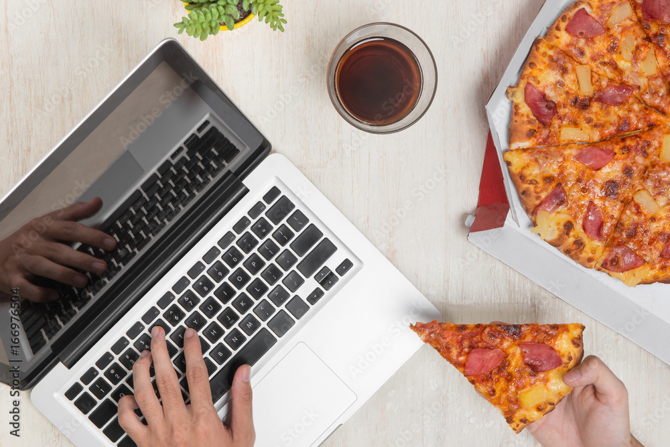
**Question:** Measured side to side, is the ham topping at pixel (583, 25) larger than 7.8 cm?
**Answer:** no

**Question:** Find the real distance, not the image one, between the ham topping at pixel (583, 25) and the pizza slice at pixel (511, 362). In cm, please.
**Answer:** 33.6 cm

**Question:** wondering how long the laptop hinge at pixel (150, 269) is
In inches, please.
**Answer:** 9.3 in

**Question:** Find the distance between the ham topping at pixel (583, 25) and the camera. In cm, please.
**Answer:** 54.0 cm

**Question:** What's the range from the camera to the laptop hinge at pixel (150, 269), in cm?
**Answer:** 52.0 cm

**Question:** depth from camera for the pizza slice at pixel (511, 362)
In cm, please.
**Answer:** 53.7 cm

